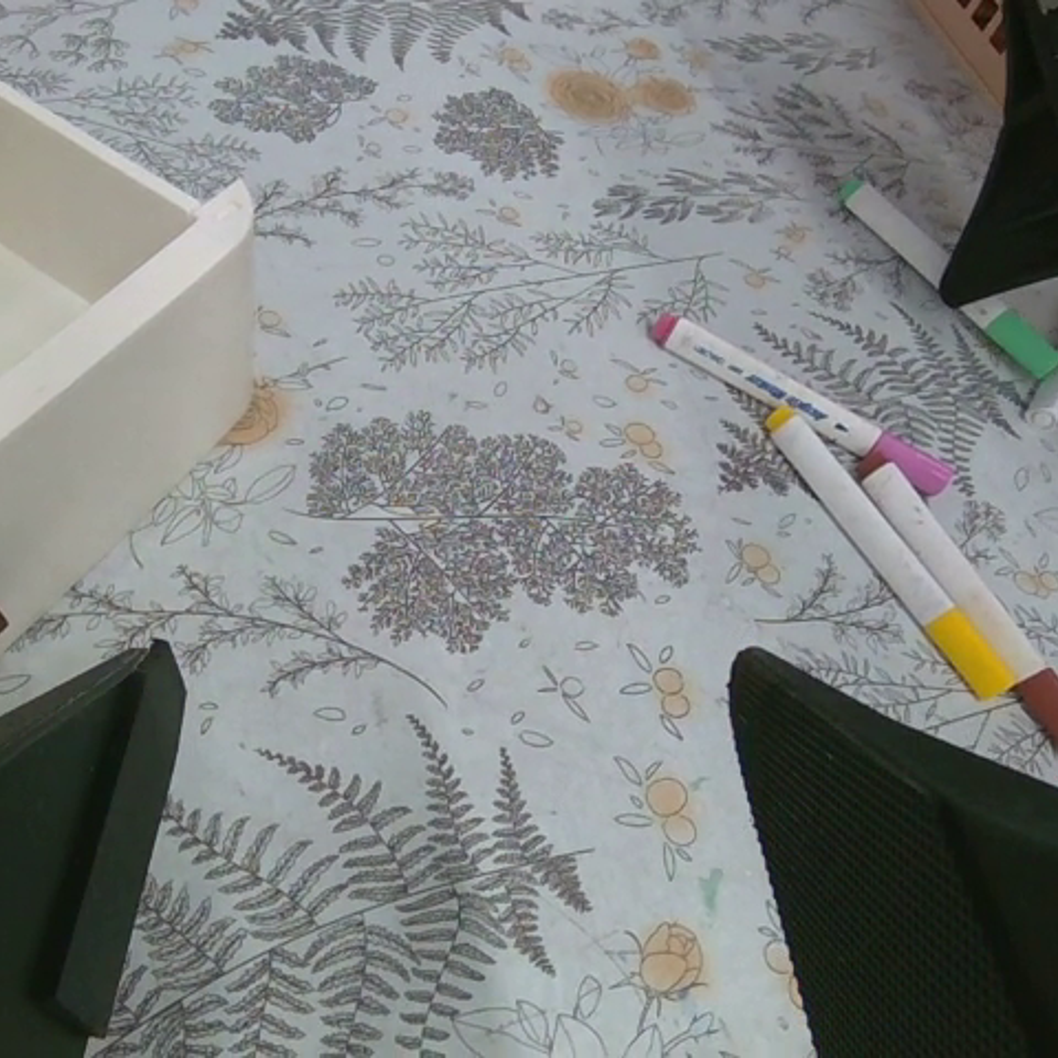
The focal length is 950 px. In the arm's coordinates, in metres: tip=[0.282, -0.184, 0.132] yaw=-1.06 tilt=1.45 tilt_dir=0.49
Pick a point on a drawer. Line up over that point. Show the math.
Drawer: at (27, 285)
Where the gripper would land: (366, 856)
Offset right in the picture: about -0.126 m
Offset up in the picture: about 0.176 m
Picture right, in the arm's axes = (cos(yaw), sin(yaw)) = (cos(-1.06), sin(-1.06)) = (0.489, -0.872)
Picture up, in the arm's axes = (-sin(yaw), cos(yaw)) = (0.872, 0.489)
Move = offset right * picture right + offset up * picture up = -0.126 * (0.489, -0.872) + 0.176 * (0.872, 0.489) = (0.092, 0.196) m
New position = tip + move = (0.282, -0.184) + (0.092, 0.196) = (0.374, 0.012) m
Length of the move = sqrt(0.092^2 + 0.196^2) = 0.217 m
Lined up to begin with (within 0.02 m)? 0.217 >= 0.02, so no
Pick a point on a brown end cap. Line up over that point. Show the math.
Brown end cap: at (1052, 706)
Where the gripper would land: (366, 856)
Offset right in the picture: about 0.218 m
Offset up in the picture: about 0.056 m
Picture right, in the arm's axes = (cos(yaw), sin(yaw)) = (cos(-1.06), sin(-1.06)) = (0.489, -0.872)
Picture up, in the arm's axes = (-sin(yaw), cos(yaw)) = (0.872, 0.489)
Move = offset right * picture right + offset up * picture up = 0.218 * (0.489, -0.872) + 0.056 * (0.872, 0.489) = (0.155, -0.163) m
New position = tip + move = (0.282, -0.184) + (0.155, -0.163) = (0.437, -0.347) m
Length of the move = sqrt(0.155^2 + (-0.163)^2) = 0.225 m
Lined up to begin with (within 0.02 m)? 0.225 >= 0.02, so no
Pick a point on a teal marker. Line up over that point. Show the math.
Teal marker: at (1006, 329)
Where the gripper would land: (366, 856)
Offset right in the picture: about 0.255 m
Offset up in the picture: about 0.225 m
Picture right, in the arm's axes = (cos(yaw), sin(yaw)) = (cos(-1.06), sin(-1.06)) = (0.489, -0.872)
Picture up, in the arm's axes = (-sin(yaw), cos(yaw)) = (0.872, 0.489)
Move = offset right * picture right + offset up * picture up = 0.255 * (0.489, -0.872) + 0.225 * (0.872, 0.489) = (0.321, -0.112) m
New position = tip + move = (0.282, -0.184) + (0.321, -0.112) = (0.603, -0.296) m
Length of the move = sqrt(0.321^2 + (-0.112)^2) = 0.340 m
Lined up to begin with (within 0.02 m)? 0.340 >= 0.02, so no
